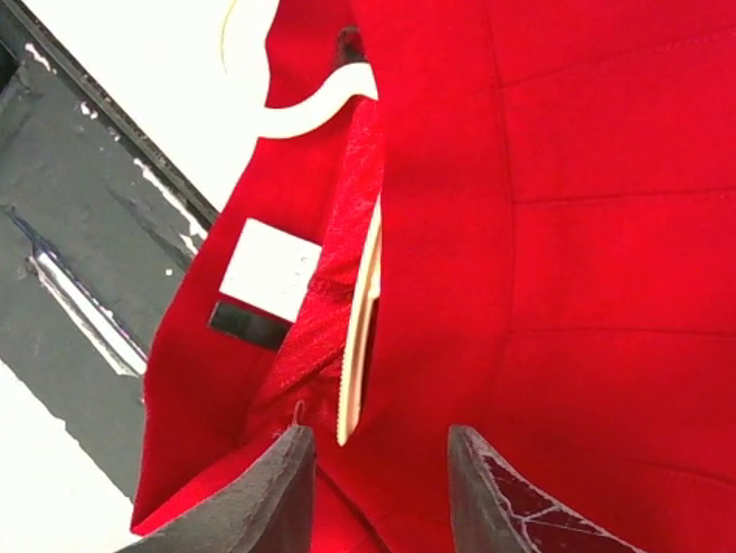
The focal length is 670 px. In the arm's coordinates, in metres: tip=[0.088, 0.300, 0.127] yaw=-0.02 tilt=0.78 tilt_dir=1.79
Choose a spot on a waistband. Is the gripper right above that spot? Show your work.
Waistband: pixel (325, 325)
Where the gripper would land: (429, 386)
Gap right in the picture ~ -0.042 m
Gap up in the picture ~ 0.017 m
Picture right, in the arm's axes = (cos(yaw), sin(yaw)) = (cos(-0.02), sin(-0.02)) = (1.000, -0.020)
Picture up, in the arm's axes = (-sin(yaw), cos(yaw)) = (0.020, 1.000)
Move = gap right * picture right + gap up * picture up = -0.042 * (1.000, -0.020) + 0.017 * (0.020, 1.000) = (-0.042, 0.018) m
Goal = tip + move = (0.088, 0.300) + (-0.042, 0.018) = (0.046, 0.318) m
Length of the move = sqrt((-0.042)**2 + 0.018**2) = 0.046 m
Lined up (within 0.02 m)? 0.046 >= 0.02, so no
